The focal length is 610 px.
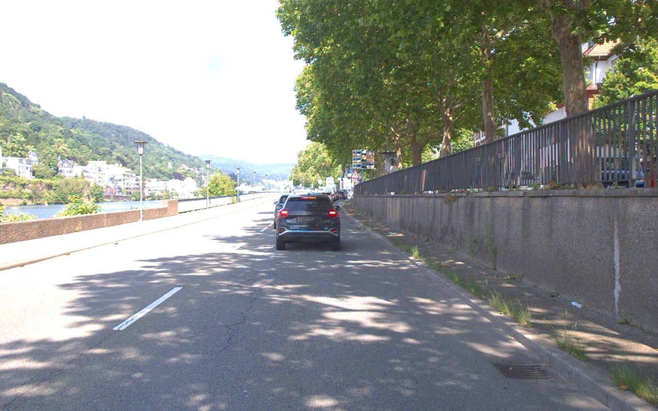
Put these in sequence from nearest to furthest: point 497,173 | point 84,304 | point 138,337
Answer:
point 138,337, point 84,304, point 497,173

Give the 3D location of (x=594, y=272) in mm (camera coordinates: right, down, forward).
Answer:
(3353, 808, 7739)

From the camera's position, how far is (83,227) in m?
25.4

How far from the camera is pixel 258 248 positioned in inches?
665

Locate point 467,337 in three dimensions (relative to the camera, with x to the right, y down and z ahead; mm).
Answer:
(1545, 1407, 6842)

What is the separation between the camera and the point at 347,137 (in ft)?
173

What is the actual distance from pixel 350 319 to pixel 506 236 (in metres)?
4.77

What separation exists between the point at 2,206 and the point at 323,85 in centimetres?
2129

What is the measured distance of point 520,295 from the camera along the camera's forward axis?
8.75 meters

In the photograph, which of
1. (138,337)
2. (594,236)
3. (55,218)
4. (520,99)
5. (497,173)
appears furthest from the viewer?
(520,99)

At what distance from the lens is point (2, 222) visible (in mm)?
20977

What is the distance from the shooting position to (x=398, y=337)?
6.71m

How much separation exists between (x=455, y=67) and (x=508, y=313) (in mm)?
14615

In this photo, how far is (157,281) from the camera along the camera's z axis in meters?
10.6

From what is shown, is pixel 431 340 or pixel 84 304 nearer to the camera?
pixel 431 340

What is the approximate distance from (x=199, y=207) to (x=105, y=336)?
152 feet

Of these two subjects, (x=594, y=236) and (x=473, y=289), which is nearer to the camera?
(x=594, y=236)

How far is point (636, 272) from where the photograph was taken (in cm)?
671

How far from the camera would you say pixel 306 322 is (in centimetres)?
735

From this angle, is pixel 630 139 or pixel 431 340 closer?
pixel 431 340

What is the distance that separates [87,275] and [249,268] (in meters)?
3.14

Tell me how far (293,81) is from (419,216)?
38031mm

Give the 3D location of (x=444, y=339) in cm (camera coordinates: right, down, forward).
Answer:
(125, 138, 664)
